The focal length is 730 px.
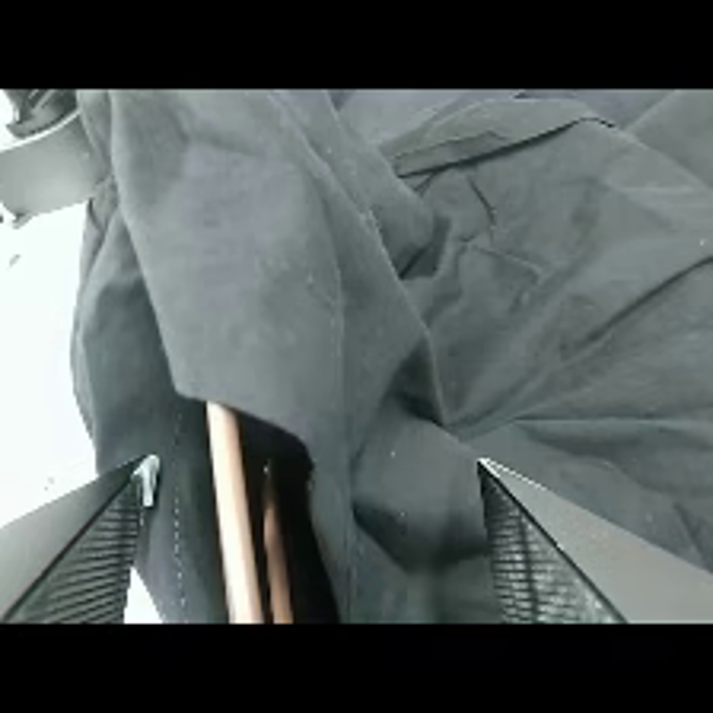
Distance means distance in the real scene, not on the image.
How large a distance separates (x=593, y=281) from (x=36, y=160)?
0.53 m

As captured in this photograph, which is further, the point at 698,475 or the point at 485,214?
the point at 485,214

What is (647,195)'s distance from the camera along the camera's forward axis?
0.37 meters

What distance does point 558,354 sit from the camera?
33.1 cm

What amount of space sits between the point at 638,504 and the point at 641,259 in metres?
0.13

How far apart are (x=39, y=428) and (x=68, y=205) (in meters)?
0.29

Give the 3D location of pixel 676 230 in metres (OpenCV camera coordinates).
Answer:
(0.173, -0.078, 0.346)

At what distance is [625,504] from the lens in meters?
0.28

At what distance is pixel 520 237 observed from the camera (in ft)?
1.28

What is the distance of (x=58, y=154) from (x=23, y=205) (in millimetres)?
95

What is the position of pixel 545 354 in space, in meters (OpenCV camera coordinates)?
(0.108, -0.018, 0.332)

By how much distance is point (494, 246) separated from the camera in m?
0.39

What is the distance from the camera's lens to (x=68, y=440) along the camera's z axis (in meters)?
0.51

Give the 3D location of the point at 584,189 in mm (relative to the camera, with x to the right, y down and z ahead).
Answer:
(145, -109, 385)

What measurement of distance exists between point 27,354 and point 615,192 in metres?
0.45

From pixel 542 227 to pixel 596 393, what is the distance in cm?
11.6

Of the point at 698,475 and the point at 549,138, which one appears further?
the point at 549,138

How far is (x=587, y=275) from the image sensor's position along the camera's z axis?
35.1 centimetres

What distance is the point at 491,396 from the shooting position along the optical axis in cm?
32.9

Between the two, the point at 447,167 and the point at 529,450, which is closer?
the point at 529,450

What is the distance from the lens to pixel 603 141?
391 millimetres
